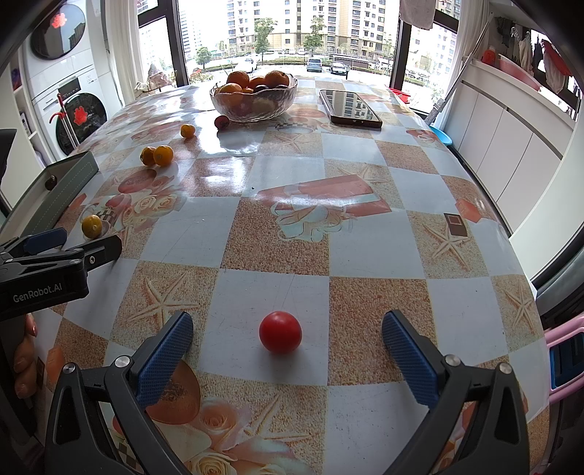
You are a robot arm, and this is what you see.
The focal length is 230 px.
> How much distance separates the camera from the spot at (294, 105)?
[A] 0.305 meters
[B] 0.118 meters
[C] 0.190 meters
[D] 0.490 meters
A
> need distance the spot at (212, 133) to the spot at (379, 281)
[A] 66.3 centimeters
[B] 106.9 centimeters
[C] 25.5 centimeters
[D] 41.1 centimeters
C
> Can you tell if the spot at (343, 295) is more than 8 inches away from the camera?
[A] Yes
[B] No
B
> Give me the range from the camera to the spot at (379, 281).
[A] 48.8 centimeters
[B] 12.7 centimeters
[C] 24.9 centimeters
B
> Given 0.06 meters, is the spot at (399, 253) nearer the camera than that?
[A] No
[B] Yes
A
